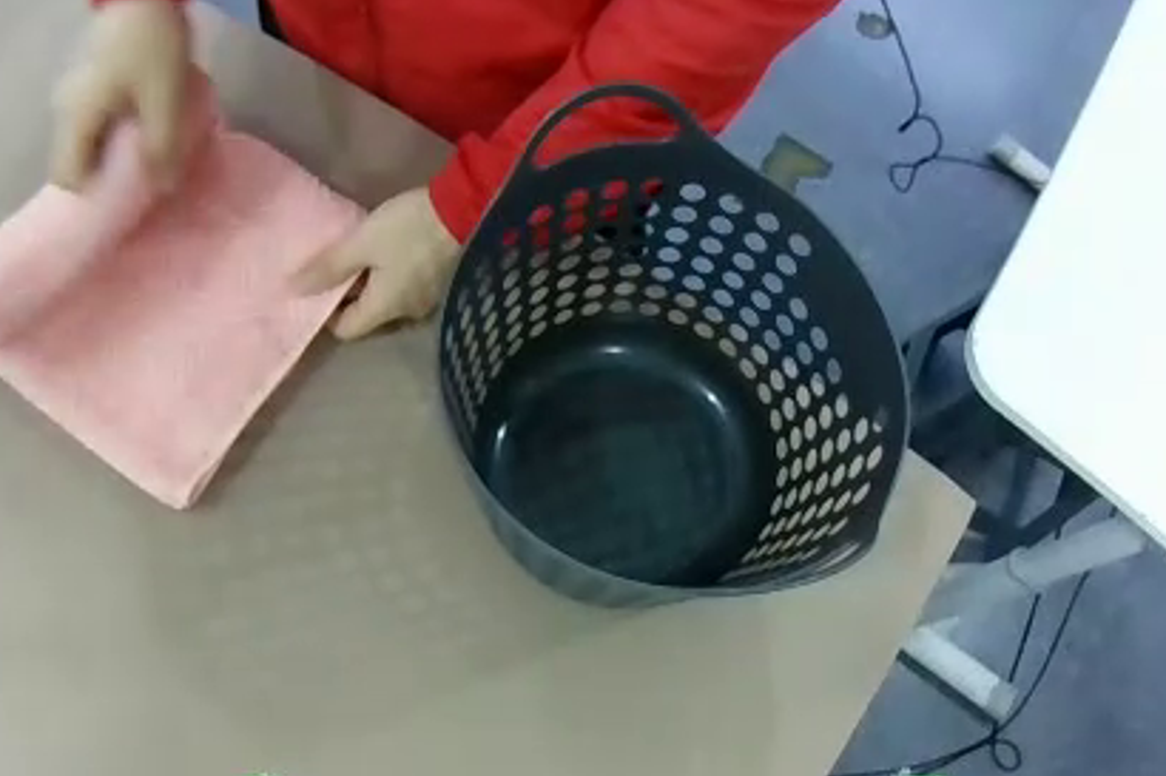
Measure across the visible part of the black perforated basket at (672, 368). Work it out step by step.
Real size ≈ 26.1 cm
Opposite edges: (474, 233), (864, 547)
Size in pixels = √((864 - 474)² + (547 - 233)²) = 501 px
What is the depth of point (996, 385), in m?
0.754
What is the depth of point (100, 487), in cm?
66.0
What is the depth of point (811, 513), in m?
0.610
